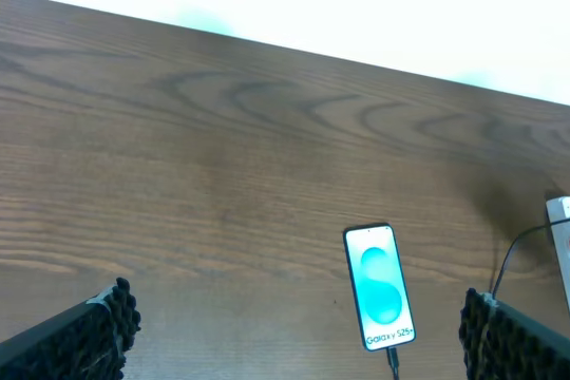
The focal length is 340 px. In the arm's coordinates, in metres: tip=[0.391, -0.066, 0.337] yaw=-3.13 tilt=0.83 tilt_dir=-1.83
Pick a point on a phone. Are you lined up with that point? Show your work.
Phone: pixel (380, 285)
Spot straight below the gripper: (217, 308)
Offset right in the picture: about 0.212 m
Offset up in the picture: about 0.032 m
Picture right, in the arm's axes = (cos(yaw), sin(yaw)) = (cos(-3.13), sin(-3.13)) = (-1.000, -0.012)
Picture up, in the arm's axes = (-sin(yaw), cos(yaw)) = (0.012, -1.000)
Move = offset right * picture right + offset up * picture up = 0.212 * (-1.000, -0.012) + 0.032 * (0.012, -1.000) = (-0.212, -0.035) m
Target = tip + move = (0.391, -0.066) + (-0.212, -0.035) = (0.179, -0.101) m
Distance to move = sqrt((-0.212)^2 + (-0.035)^2) = 0.215 m
Lined up (within 0.02 m)? 0.215 >= 0.02, so no
